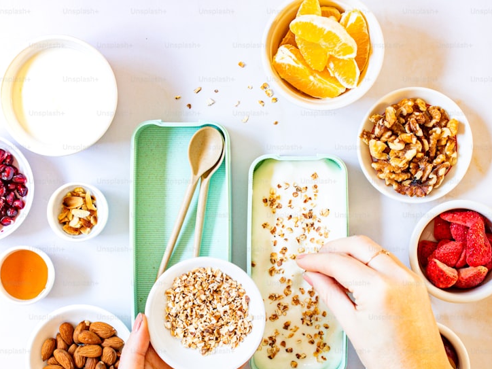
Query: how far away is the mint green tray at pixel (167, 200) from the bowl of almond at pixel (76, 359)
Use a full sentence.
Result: distance from the bowl of almond at pixel (76, 359) to the mint green tray at pixel (167, 200) is roughly 0.154 metres
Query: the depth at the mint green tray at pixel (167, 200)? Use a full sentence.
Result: The z-distance from the camera to the mint green tray at pixel (167, 200) is 0.567 metres.
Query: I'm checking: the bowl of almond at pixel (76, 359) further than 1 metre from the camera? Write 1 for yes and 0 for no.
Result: 0
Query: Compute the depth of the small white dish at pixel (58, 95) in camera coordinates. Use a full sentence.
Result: Relative to the camera, the small white dish at pixel (58, 95) sits at a depth of 0.559 metres.
